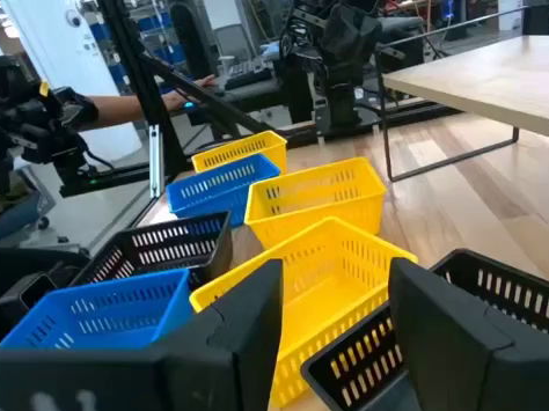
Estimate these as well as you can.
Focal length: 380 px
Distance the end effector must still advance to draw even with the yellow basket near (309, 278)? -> about 23.0 cm
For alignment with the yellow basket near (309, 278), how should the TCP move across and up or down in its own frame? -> 0.4 cm to the left, 14.0 cm down
